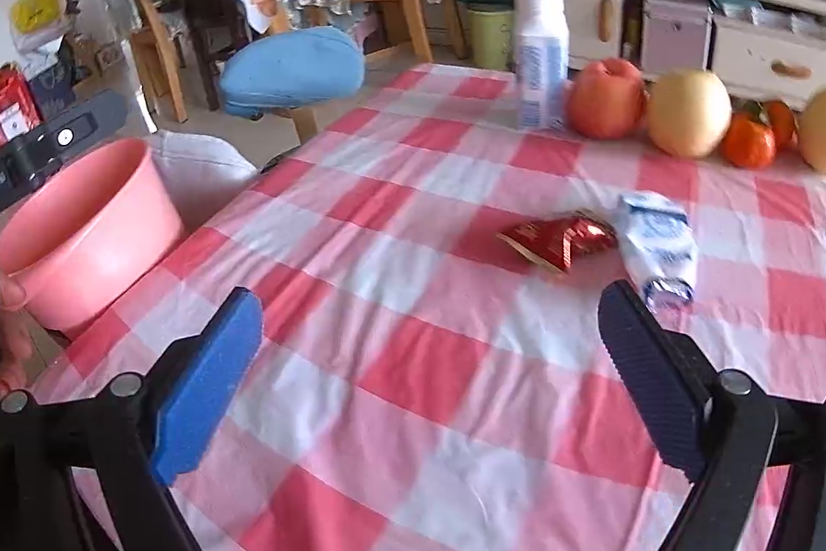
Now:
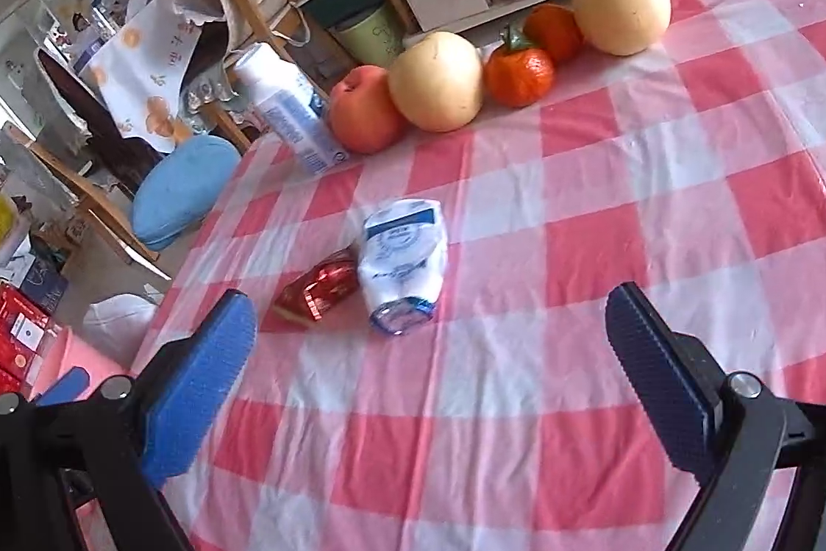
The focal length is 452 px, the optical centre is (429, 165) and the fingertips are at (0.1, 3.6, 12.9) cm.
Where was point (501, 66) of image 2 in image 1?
[747, 129]
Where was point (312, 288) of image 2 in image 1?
[571, 235]
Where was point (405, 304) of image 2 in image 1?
[675, 285]
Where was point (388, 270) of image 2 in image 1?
[657, 249]
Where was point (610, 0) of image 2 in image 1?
out of view
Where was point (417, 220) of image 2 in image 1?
[677, 217]
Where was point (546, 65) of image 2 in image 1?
[773, 147]
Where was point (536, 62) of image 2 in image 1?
[769, 141]
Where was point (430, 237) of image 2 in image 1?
[688, 237]
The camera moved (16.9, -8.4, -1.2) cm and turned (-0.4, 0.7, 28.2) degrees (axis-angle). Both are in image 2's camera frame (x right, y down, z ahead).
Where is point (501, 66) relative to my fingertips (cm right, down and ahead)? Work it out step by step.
Same point in image 1: (747, 129)
Lens distortion: too large to triangulate
Depth ~ 33.3 cm
Right of the camera ~ 5.5 cm
Down from the camera ~ -7.5 cm
From the fingertips = (right, down, depth) - fingertips = (5.5, -7.5, 33.3) - (0.1, 3.6, 12.9) = (5.4, -11.1, 20.4) cm
Between the fingers? no
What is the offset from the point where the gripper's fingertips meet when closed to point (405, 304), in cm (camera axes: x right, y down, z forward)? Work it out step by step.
Same point in image 1: (675, 285)
Lens distortion: too large to triangulate
Depth ~ 23.9 cm
Right of the camera ~ -1.3 cm
Down from the camera ~ 7.6 cm
From the fingertips = (right, down, depth) - fingertips = (-1.3, 7.6, 23.9) - (0.1, 3.6, 12.9) = (-1.4, 4.0, 11.0) cm
Between the fingers? no
